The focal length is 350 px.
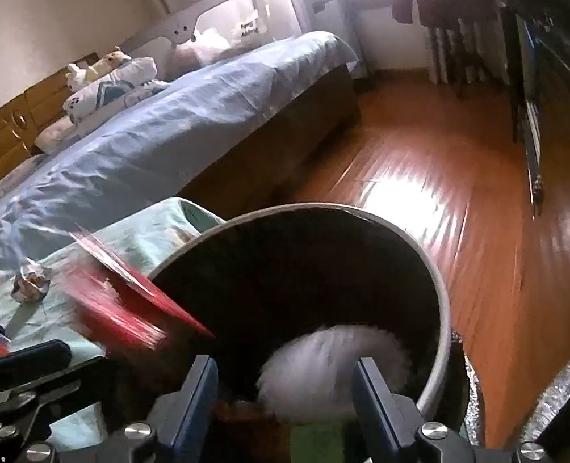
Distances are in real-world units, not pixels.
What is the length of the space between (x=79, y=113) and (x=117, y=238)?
1638 millimetres

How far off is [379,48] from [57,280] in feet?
8.035

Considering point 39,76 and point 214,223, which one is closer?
point 214,223

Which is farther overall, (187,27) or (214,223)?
(187,27)

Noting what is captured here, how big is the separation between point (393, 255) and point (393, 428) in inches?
5.19

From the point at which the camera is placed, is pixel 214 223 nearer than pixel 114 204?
Yes

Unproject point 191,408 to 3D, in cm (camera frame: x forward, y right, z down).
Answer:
(8.4, -2.5, 4.7)

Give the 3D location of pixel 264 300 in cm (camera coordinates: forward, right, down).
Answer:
(26.2, -1.6, 5.2)

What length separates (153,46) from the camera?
2110 millimetres

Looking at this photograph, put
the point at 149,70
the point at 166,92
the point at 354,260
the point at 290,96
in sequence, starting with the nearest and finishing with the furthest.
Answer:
1. the point at 354,260
2. the point at 290,96
3. the point at 166,92
4. the point at 149,70

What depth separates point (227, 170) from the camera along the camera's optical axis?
1.039 m

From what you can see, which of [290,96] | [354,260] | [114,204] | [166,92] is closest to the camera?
[354,260]

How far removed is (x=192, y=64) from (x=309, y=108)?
116.9 cm

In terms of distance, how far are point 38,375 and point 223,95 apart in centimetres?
99.1

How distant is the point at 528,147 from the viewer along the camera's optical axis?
0.618 m

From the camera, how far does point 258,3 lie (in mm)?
1621

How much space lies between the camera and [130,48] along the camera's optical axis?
221.8 centimetres

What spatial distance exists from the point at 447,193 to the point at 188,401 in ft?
3.733

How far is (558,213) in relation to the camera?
259mm

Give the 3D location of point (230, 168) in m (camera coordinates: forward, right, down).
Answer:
(1.049, -0.165, -0.193)

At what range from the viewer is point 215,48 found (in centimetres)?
205.6

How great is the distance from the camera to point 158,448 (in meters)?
0.068

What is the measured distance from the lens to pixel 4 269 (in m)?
0.528
